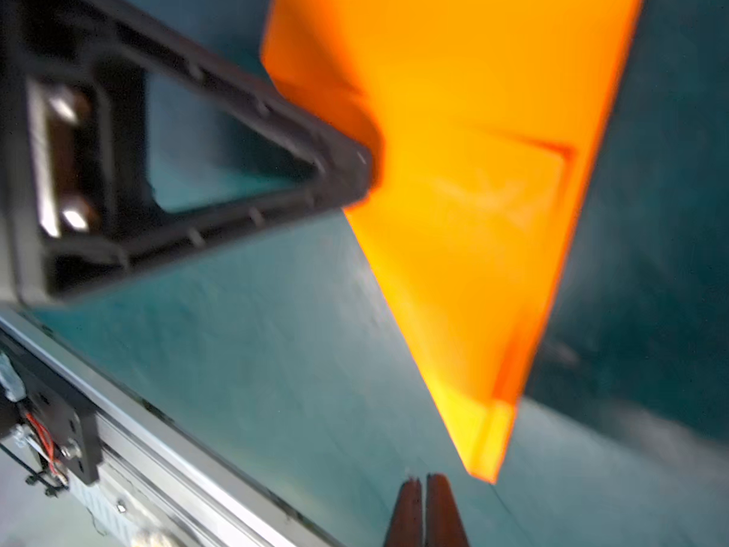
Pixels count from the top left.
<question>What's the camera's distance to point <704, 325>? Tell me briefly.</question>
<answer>3.2 in or so.</answer>
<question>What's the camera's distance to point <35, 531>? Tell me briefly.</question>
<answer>19.2 in or so.</answer>
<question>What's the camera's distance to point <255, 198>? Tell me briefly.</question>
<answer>4.3 in or so.</answer>
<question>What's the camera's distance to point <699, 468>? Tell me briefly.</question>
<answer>3.6 in or so.</answer>
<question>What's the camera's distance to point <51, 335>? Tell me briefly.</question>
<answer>12.1 in or so.</answer>
